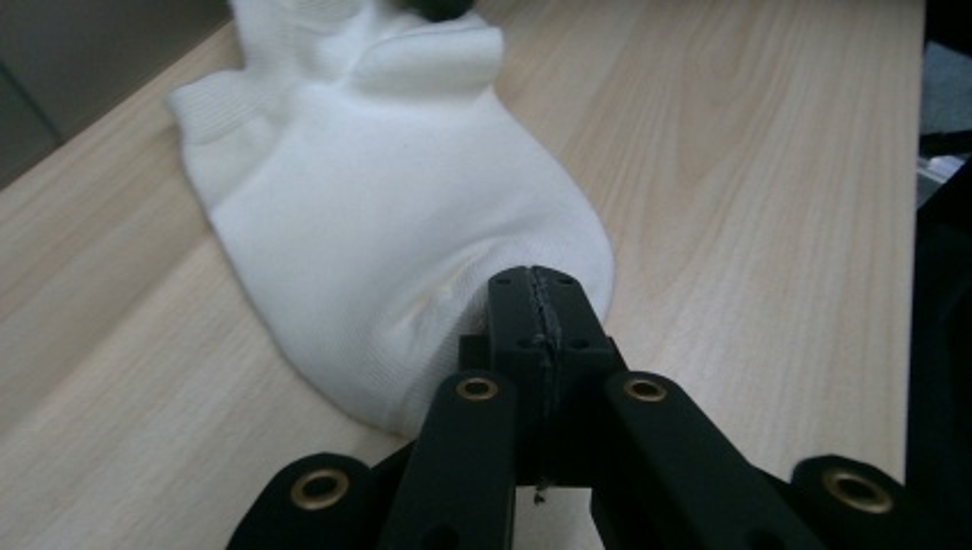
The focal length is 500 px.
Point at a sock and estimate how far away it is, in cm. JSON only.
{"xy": [383, 191], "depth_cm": 12.7}
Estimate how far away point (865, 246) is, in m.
0.15
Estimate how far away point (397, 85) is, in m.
0.14
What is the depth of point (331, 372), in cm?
10.4
